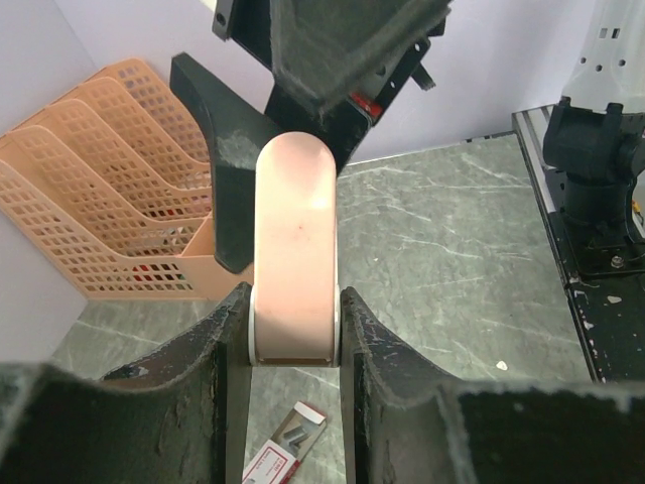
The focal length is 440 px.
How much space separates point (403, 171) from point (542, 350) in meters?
0.384

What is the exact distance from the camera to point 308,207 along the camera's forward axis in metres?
0.128

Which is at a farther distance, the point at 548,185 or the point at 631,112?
the point at 548,185

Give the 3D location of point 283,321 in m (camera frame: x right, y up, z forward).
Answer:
(-0.011, -0.022, 0.122)

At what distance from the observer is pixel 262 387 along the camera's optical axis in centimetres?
48.8

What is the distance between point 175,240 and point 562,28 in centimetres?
69.0

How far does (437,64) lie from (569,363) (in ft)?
1.660

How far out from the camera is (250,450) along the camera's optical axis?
43.6cm

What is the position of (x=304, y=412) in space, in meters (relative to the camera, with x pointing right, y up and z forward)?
(-0.018, -0.172, 0.437)

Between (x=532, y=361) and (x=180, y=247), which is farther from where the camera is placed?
(x=180, y=247)

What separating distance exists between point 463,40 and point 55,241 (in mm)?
689

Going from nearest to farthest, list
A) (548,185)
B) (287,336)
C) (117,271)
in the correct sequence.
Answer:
(287,336)
(548,185)
(117,271)

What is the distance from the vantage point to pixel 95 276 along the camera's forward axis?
67.4 centimetres

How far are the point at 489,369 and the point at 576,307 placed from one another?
0.116 m

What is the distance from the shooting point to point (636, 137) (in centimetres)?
41.2

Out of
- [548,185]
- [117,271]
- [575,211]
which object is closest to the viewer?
[575,211]

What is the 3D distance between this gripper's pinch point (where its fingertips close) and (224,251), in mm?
40

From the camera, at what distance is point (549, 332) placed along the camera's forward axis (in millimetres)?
430

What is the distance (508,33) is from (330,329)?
69.8cm

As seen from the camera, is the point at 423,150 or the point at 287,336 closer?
the point at 287,336

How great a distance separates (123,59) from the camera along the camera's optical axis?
0.785 metres

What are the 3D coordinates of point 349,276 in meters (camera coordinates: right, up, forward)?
(0.035, -0.046, 0.578)

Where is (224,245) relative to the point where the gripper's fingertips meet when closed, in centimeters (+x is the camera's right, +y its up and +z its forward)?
(-3.1, 1.7, 2.2)

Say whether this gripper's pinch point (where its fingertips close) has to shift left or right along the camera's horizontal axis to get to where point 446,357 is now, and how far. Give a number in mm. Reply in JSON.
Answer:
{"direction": "right", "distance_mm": 135}

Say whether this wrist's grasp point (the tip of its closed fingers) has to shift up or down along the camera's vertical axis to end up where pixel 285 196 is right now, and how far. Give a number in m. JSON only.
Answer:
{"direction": "up", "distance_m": 0.032}

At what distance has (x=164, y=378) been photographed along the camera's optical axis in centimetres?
7.3

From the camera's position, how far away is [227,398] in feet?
0.288
